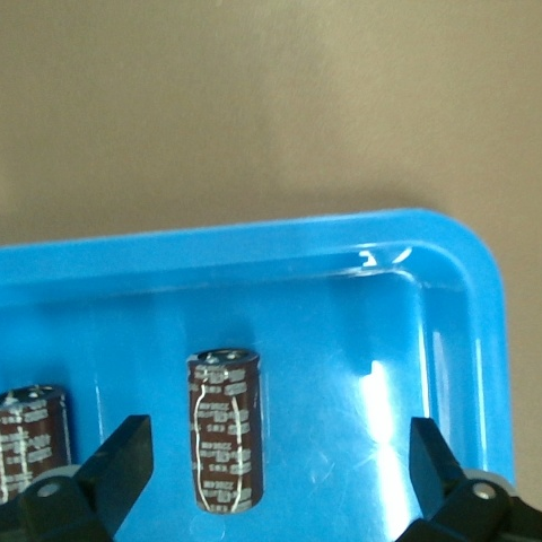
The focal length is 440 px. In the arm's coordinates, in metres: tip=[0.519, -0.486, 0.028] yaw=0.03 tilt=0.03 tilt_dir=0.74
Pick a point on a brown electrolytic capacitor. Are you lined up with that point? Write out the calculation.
Brown electrolytic capacitor: at (226, 428)
Going straight down, the gripper lands at: (283, 408)
Offset right in the picture ~ -0.021 m
Offset up in the picture ~ 0.006 m, after correcting for the viewing angle (in raw pixels, the point is below the landing spot)
Picture right, in the arm's axes = (cos(yaw), sin(yaw)) = (cos(0.03), sin(0.03)) = (1.000, 0.030)
Picture up, in the arm's axes = (-sin(yaw), cos(yaw)) = (-0.030, 1.000)
Move = offset right * picture right + offset up * picture up = -0.021 * (1.000, 0.030) + 0.006 * (-0.030, 1.000) = (-0.021, 0.005) m
New position = tip + move = (0.519, -0.486) + (-0.021, 0.005) = (0.498, -0.481) m
Distance to move = sqrt((-0.021)**2 + 0.005**2) = 0.022 m
Lined up (within 0.02 m)? 0.022 >= 0.02, so no
